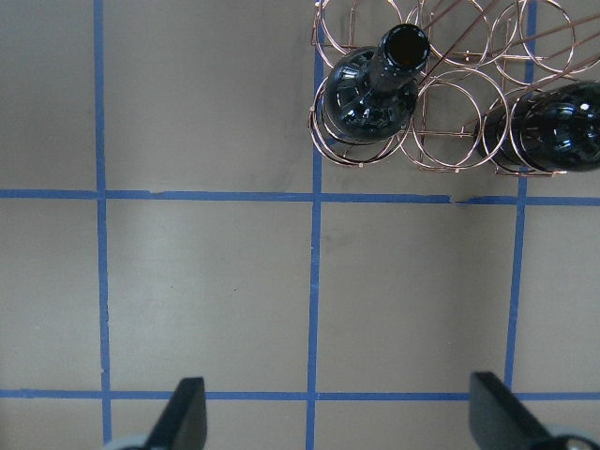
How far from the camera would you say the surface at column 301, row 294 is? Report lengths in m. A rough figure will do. 0.51 metres.
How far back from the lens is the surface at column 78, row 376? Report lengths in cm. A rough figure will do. 52 centimetres.
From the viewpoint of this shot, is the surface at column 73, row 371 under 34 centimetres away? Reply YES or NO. NO.
